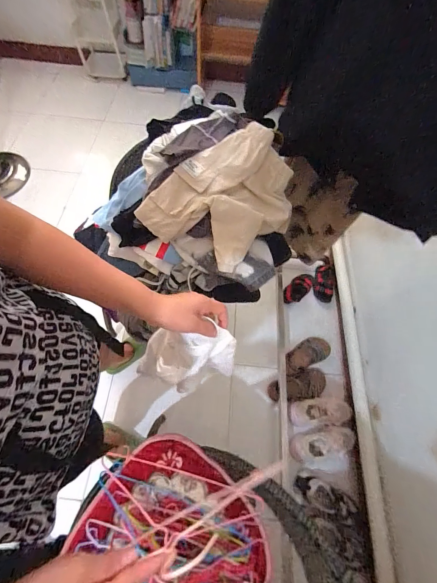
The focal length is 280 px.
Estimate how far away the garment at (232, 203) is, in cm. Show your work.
Edge pixels: (146, 228), (272, 130)
Physical span parallel to the image plane: about 36.1 cm
Span in the image = sqrt((272 - 146)^2 + (228 - 130)^2) = 160 px
Depth = focal length * physical span / span in the image = 280 * 36.1 / 160 = 63.2 cm
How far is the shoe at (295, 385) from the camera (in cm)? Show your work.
Edge pixels: (266, 392), (326, 380)
Physical span parallel to the image plane: about 25.9 cm
Span in the image = sqrt((326 - 266)^2 + (392 - 380)^2) = 61 px
Depth = focal length * physical span / span in the image = 280 * 25.9 / 61 = 118.9 cm
